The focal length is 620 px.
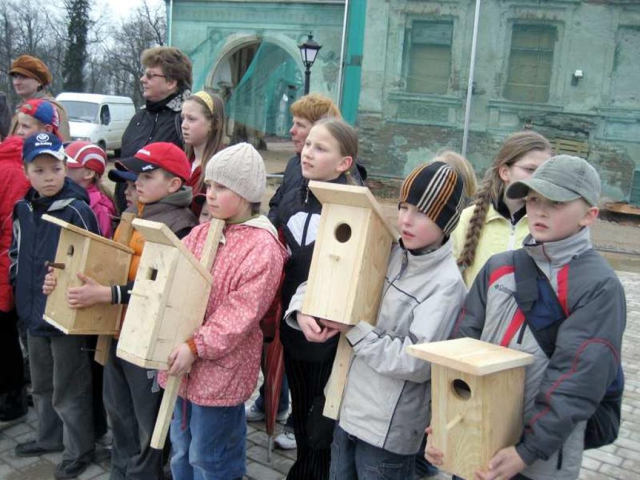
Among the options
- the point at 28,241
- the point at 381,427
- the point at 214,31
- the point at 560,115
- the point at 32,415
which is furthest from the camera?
the point at 214,31

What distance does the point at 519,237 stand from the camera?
298 cm

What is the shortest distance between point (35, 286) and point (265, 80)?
656 inches

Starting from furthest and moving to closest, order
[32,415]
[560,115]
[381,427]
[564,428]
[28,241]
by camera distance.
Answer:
[560,115]
[32,415]
[28,241]
[381,427]
[564,428]

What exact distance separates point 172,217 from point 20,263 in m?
1.01

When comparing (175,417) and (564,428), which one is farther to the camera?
(175,417)

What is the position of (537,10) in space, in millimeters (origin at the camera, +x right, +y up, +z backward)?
(6180, 6518, -17703)

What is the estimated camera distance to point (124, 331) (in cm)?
258

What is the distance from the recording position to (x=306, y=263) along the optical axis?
3027 millimetres

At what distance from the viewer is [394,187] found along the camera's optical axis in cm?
1930

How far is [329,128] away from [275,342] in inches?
48.9

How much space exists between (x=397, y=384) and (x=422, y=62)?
18.0m

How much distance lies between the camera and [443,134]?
18.9 metres

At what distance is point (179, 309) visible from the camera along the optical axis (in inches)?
99.8

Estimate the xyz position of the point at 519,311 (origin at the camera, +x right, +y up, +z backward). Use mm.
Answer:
(673, -242, -2104)

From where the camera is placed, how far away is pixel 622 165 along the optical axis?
57.5 feet

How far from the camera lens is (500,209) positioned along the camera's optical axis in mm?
3057

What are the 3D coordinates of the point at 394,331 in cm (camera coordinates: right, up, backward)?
(29, -35, -240)

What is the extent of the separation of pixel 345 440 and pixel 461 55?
17.7 metres

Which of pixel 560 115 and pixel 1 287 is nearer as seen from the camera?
pixel 1 287

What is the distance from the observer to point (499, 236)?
3041 millimetres

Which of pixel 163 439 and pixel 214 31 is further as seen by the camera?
pixel 214 31

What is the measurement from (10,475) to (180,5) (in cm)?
2207
